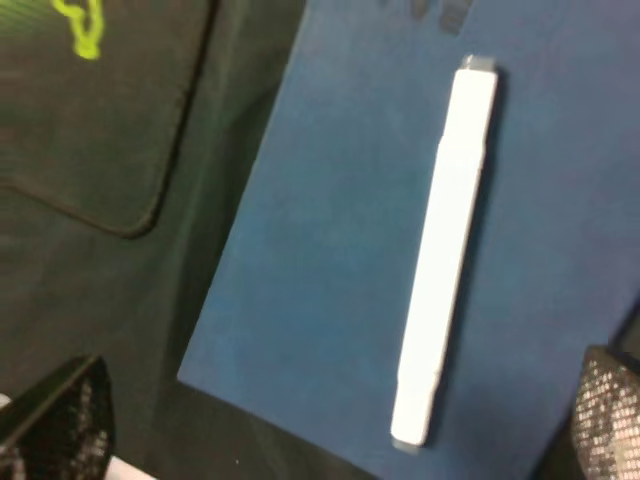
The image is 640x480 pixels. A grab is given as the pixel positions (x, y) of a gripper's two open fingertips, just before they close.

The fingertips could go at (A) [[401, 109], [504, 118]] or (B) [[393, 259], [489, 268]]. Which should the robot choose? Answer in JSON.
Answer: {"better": "B", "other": "slips"}

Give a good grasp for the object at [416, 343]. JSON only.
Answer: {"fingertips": [[391, 251], [491, 271]]}

